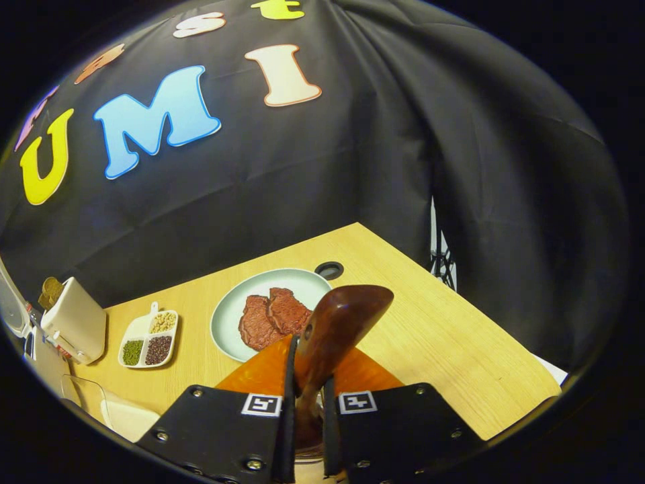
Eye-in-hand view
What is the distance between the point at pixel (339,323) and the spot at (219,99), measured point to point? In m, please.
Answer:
0.622 m
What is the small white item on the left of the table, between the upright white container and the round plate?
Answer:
a divided dish
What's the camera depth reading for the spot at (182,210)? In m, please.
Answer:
0.466 m
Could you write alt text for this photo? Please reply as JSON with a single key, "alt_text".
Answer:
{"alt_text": "Fisheye view of a gripper holding a brown wooden object over a table with a plate of meat-like pieces and a divided dish, in front of a black cloth with colorful letters."}
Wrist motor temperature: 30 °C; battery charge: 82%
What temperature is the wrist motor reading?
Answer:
The wrist motor is reading 30 °C.
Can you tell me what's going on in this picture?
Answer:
A gripper holds a glossy brown wooden object above a light wooden table with a plate of brown meat-like slices and a divided dish of small grains or beans, with colorful letters on a black cloth behind.
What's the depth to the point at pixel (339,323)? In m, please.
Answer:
0.070 m
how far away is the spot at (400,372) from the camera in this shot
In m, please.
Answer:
0.194 m
